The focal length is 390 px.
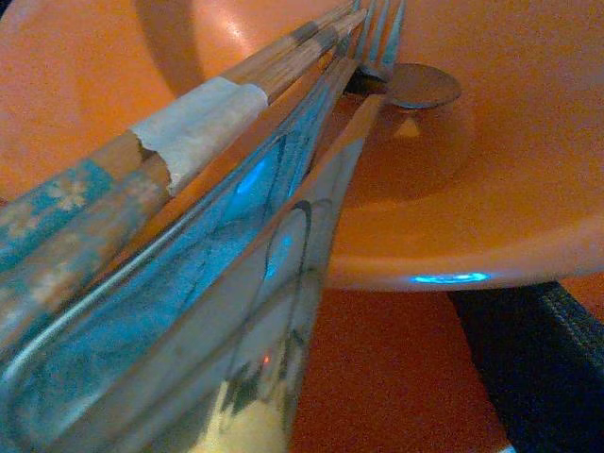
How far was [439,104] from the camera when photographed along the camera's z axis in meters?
0.124

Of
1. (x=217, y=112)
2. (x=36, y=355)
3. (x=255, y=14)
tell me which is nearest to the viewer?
(x=36, y=355)

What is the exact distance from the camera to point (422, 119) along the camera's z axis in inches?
4.95

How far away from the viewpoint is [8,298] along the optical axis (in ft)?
0.168

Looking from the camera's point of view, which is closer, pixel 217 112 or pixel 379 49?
pixel 217 112

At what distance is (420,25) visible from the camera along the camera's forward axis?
0.132 meters

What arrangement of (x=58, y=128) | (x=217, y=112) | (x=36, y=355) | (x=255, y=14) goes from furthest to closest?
1. (x=255, y=14)
2. (x=58, y=128)
3. (x=217, y=112)
4. (x=36, y=355)

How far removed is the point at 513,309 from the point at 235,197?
0.055 m

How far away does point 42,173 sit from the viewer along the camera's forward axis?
10.3cm

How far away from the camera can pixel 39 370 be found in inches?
2.00

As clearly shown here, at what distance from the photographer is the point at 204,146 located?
73 millimetres

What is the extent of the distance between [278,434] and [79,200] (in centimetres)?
4.9

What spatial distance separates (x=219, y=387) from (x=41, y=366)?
0.082 ft

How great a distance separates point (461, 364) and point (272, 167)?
6.2 centimetres

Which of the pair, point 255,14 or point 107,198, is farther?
point 255,14

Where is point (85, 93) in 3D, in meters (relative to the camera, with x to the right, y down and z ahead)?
(-0.068, -0.041, 0.117)

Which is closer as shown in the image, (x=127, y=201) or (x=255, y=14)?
(x=127, y=201)

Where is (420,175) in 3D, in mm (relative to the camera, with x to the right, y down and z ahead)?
(34, -15, 115)

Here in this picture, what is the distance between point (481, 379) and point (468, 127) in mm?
77

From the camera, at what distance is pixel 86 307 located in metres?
0.056

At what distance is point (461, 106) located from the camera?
127mm

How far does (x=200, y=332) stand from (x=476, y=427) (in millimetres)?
67

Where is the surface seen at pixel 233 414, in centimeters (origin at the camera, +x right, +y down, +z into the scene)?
(-0.9, 2.3, 4.6)
